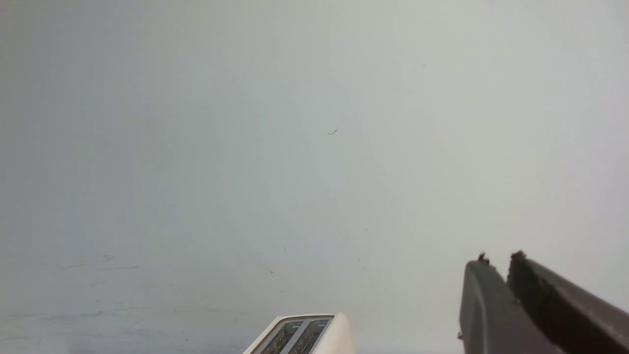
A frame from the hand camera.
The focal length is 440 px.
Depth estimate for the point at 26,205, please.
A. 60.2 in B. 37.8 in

B. 37.8 in

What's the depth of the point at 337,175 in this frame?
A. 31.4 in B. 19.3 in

A. 31.4 in

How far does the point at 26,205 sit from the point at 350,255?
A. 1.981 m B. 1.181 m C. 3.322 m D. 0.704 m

D. 0.704 m

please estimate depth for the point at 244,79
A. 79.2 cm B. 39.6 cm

A. 79.2 cm

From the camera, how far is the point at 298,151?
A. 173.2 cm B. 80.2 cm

B. 80.2 cm

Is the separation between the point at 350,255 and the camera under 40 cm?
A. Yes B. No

B. No

